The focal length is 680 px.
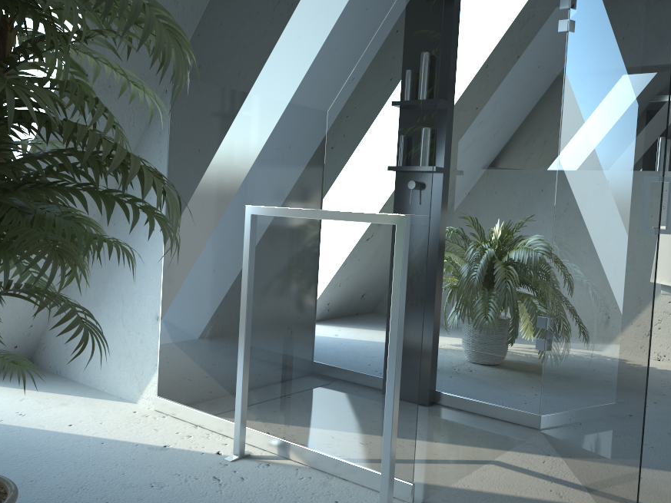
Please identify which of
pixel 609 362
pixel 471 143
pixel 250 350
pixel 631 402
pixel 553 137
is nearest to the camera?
pixel 631 402

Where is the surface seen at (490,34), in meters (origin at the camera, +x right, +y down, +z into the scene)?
(0.67, -0.94, 2.95)

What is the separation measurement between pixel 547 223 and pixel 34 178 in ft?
6.99

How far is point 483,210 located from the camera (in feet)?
9.78

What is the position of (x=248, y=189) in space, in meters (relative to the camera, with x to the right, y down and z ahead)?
(-0.31, -0.22, 2.45)

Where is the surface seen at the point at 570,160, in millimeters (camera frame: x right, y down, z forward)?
(899, -347, 2609)

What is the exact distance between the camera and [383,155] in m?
2.10

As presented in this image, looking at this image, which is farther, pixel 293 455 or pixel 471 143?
pixel 471 143

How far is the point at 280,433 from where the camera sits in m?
2.38

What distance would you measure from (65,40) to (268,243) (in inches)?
49.7

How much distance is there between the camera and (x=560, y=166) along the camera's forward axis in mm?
2742

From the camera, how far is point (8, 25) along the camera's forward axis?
1274 millimetres

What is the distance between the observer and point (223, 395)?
2549mm

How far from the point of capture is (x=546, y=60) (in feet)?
9.19

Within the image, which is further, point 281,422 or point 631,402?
point 281,422

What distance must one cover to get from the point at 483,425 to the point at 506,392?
18cm

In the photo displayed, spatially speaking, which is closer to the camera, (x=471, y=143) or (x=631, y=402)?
(x=631, y=402)

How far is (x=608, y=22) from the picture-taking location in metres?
2.27

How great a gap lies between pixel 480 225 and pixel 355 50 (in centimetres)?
114

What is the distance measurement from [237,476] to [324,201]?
925 mm

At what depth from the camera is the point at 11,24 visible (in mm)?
1281

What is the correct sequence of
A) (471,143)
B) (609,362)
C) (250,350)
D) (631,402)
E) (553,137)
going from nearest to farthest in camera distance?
(631,402)
(609,362)
(250,350)
(553,137)
(471,143)

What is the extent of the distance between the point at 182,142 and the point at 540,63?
150 centimetres
